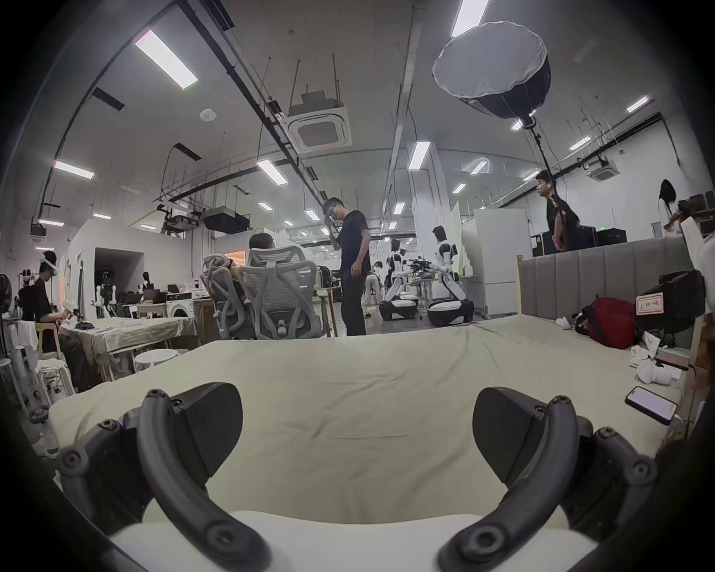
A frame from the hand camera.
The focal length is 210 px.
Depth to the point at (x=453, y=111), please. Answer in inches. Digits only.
154.5
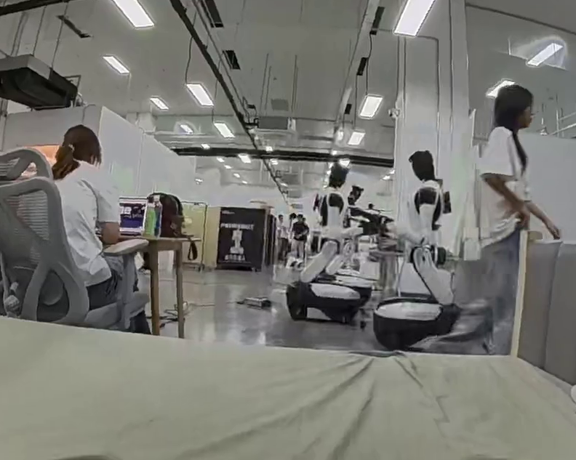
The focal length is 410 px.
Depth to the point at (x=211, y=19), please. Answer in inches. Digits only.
275.3
